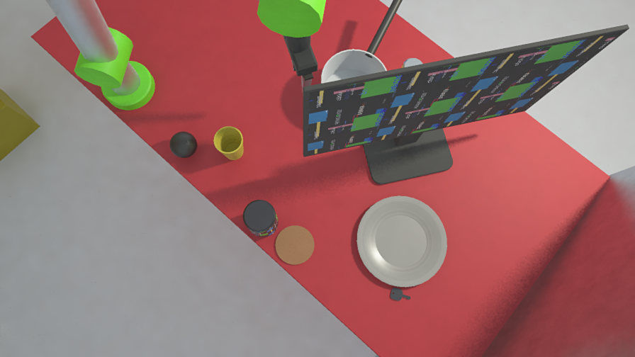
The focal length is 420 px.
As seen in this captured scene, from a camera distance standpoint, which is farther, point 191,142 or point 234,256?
point 234,256

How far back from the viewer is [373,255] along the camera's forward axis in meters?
1.04

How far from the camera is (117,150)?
1989 millimetres

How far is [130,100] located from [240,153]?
0.32 m

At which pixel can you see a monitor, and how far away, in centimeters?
(437, 102), 83.4 centimeters

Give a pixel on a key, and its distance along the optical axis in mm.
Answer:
[398, 295], 1022 mm

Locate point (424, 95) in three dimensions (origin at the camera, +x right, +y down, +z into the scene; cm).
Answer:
(19.7, -15.3, 78.5)

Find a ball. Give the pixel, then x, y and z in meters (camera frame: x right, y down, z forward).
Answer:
(183, 144), at (-0.327, -0.082, 1.035)

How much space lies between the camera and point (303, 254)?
1.04 m

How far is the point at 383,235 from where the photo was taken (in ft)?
3.46

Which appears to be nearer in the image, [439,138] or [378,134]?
[378,134]

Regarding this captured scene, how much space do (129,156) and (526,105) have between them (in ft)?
5.55

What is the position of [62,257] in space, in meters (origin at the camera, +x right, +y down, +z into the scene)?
(-1.120, 0.346, 1.860)

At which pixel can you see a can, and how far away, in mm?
(260, 218), 950 mm

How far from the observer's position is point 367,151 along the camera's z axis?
110.3cm

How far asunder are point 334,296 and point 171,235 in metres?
1.12

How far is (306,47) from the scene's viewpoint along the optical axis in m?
0.78

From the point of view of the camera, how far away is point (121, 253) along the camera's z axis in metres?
1.87

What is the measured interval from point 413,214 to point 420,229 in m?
0.04

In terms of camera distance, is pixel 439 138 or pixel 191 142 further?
pixel 439 138

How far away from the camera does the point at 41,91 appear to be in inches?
80.72
